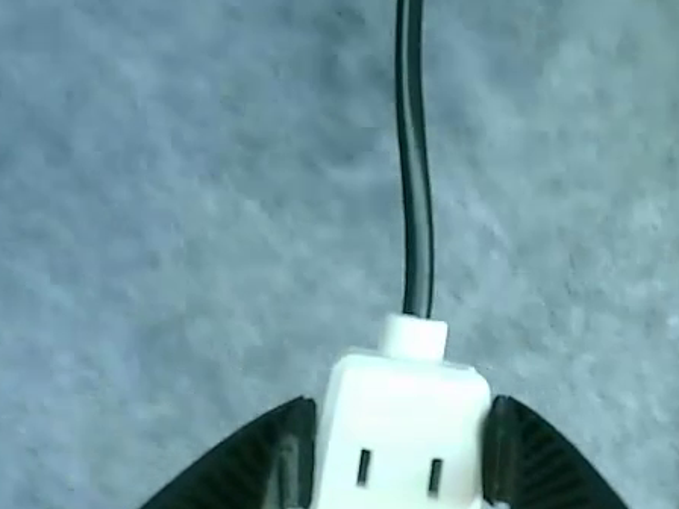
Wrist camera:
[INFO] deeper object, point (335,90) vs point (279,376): point (279,376)
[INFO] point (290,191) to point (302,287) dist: 1 inch
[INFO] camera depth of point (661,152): 7 inches
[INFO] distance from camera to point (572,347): 7 inches
